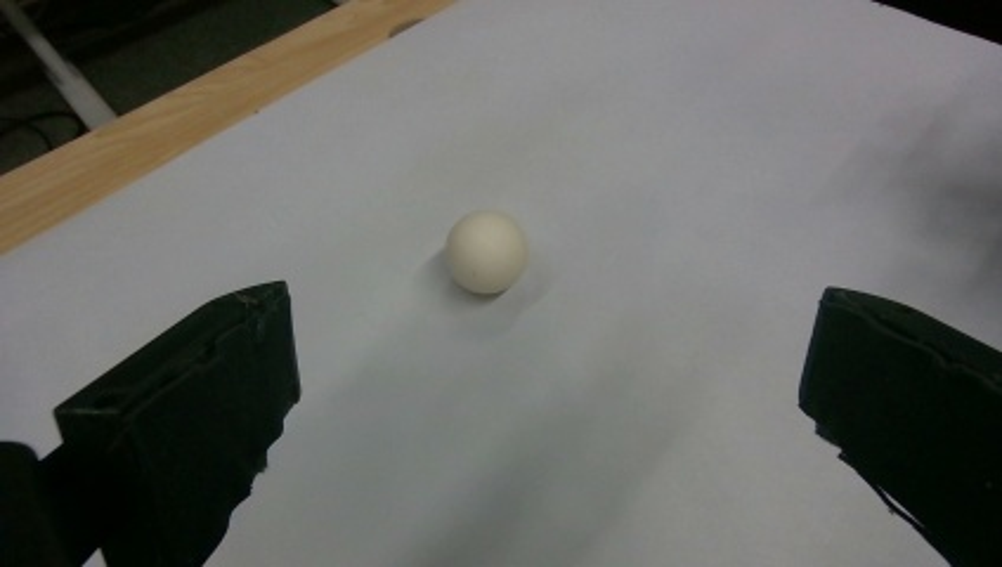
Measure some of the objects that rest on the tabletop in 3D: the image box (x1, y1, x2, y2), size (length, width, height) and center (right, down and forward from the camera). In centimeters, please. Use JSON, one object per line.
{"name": "white ball", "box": [447, 210, 529, 295], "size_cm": [3.6, 3.2, 3.7], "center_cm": [-0.6, -0.9, 24.7]}

